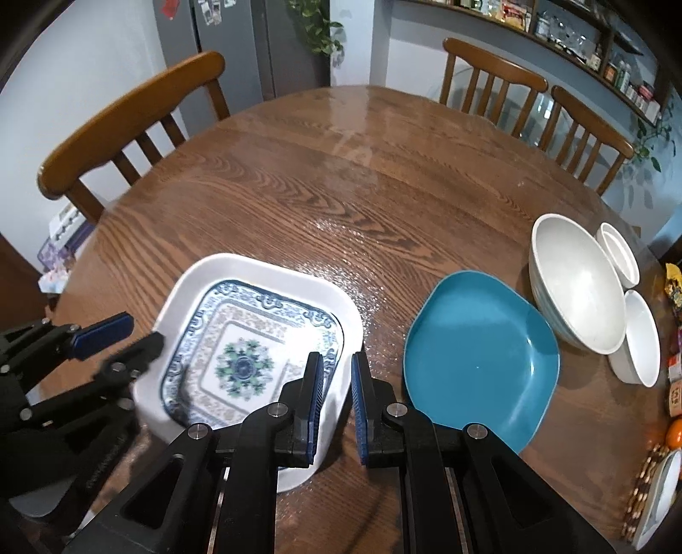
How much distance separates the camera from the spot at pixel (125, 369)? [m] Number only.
0.099
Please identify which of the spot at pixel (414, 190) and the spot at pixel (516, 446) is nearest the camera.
spot at pixel (516, 446)
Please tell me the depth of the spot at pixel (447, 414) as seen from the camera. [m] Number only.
0.159
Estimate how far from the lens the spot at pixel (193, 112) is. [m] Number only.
1.175
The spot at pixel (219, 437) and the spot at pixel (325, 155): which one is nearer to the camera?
spot at pixel (219, 437)
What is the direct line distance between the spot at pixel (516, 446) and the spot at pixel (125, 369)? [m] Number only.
0.248
